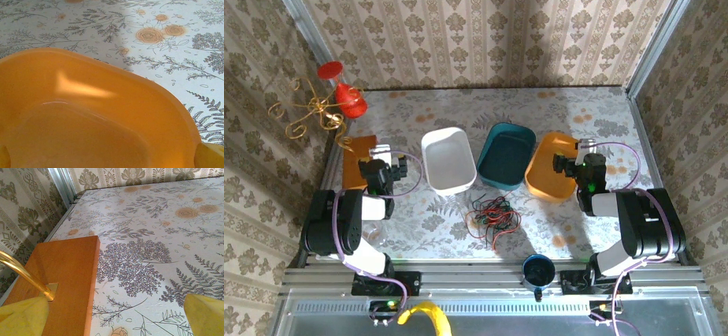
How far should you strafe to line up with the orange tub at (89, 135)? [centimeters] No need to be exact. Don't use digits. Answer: one centimetre left
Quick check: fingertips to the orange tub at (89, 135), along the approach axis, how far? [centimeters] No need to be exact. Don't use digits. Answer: seven centimetres
